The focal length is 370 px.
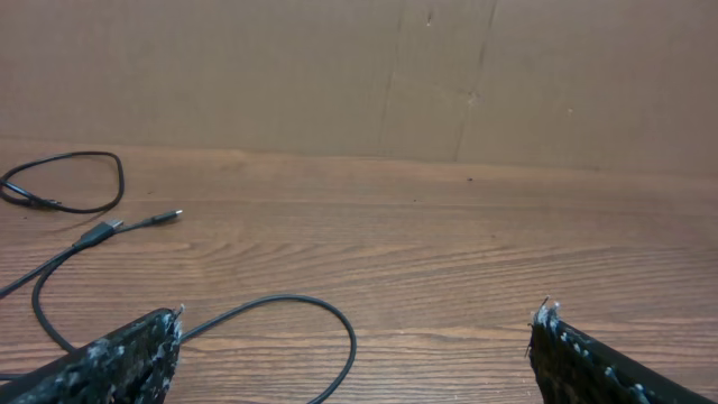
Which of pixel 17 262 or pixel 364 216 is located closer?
pixel 17 262

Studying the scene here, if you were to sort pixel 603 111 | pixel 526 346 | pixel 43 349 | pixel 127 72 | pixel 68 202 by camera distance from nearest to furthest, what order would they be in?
1. pixel 43 349
2. pixel 526 346
3. pixel 68 202
4. pixel 127 72
5. pixel 603 111

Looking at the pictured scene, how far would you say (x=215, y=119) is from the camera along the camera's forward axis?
0.570 m

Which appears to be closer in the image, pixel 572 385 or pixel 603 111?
pixel 572 385

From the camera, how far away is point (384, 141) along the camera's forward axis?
2.075 feet

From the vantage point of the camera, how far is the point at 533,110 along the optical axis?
2.118 ft

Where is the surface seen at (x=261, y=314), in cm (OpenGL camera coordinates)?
(-8.4, -9.6, -31.1)

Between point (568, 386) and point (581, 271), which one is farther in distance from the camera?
point (581, 271)

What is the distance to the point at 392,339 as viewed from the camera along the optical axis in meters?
0.304

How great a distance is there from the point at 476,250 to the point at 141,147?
0.514 meters

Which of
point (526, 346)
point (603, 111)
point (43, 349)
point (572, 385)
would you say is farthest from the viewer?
point (603, 111)

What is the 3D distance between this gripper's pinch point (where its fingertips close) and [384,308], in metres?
0.249

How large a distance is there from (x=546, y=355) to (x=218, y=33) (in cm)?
56.5

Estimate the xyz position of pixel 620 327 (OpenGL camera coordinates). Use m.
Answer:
(0.252, -0.120, -0.349)

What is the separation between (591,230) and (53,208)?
67.5 centimetres

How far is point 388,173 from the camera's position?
58.7 centimetres

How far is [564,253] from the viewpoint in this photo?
1.473ft

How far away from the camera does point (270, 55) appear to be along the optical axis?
539 millimetres

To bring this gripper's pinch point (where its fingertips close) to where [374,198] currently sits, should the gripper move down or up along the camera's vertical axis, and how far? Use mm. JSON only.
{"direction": "up", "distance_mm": 40}

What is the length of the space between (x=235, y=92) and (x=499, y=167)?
1.544ft

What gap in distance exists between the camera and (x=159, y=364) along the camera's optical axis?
8.7 centimetres

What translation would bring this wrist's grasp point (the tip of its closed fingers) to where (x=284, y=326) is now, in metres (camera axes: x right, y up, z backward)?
(-0.062, -0.069, -0.209)

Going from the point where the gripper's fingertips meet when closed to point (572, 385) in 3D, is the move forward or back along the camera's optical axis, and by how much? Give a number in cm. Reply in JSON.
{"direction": "back", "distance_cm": 1.7}

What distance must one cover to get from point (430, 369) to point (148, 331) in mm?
248

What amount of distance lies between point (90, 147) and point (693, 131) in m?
1.088

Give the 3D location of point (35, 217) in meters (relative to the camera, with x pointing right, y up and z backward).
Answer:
(-0.348, -0.015, -0.386)

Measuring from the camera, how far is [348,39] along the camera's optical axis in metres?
0.544
